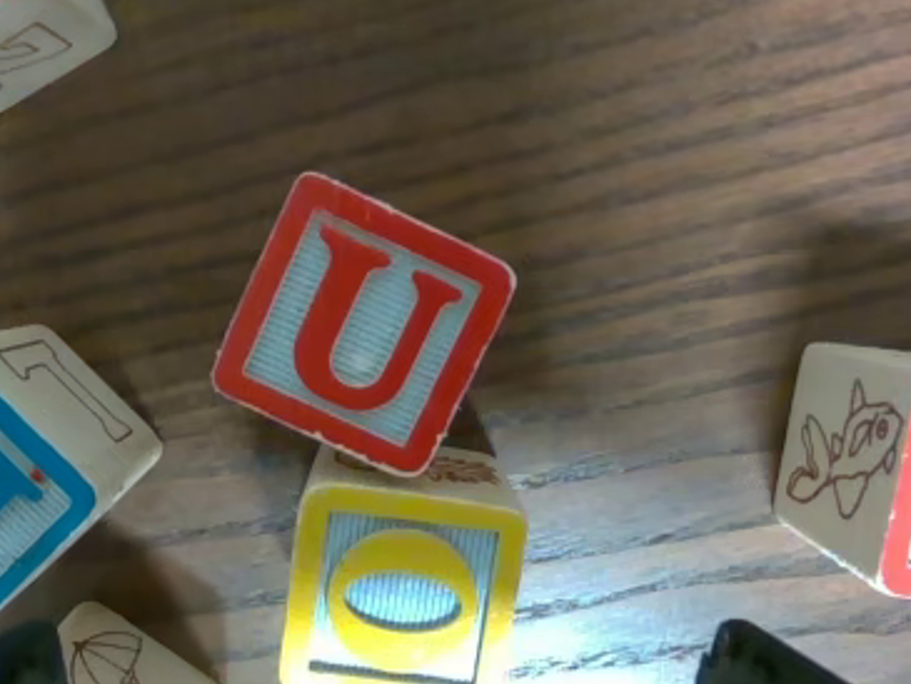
<question>The cube at (373, 305) width?</question>
<answer>3.0 cm</answer>
